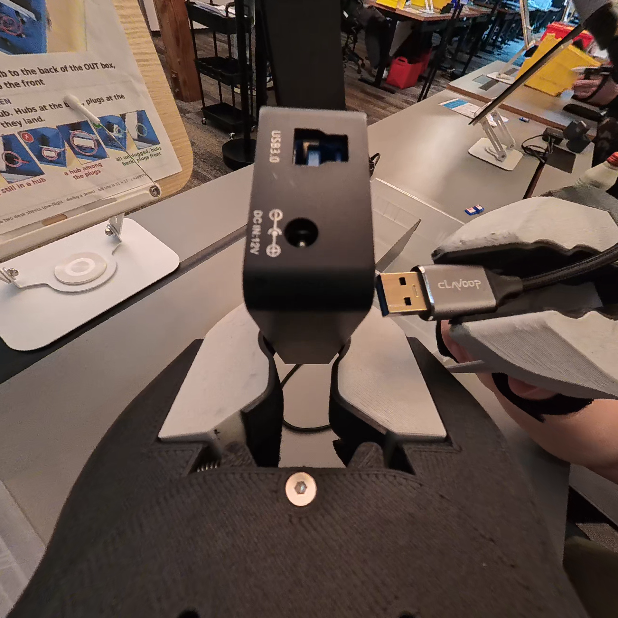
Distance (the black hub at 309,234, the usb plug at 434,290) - 42 mm
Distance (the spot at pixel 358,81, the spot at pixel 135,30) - 4481 mm
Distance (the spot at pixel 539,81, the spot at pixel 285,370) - 2374 mm
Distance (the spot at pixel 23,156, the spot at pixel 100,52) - 118 mm
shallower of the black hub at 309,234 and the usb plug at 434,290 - the black hub
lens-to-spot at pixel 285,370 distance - 343 mm
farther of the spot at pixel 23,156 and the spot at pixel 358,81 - the spot at pixel 358,81
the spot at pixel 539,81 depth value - 1566 mm
